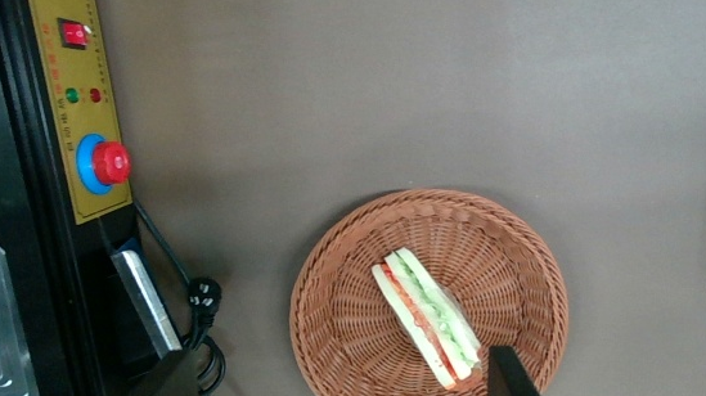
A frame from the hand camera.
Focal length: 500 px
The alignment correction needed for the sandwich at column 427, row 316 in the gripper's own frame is 0.033 meters right and 0.127 meters down.
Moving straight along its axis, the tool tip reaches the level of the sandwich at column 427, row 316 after 0.306 meters.
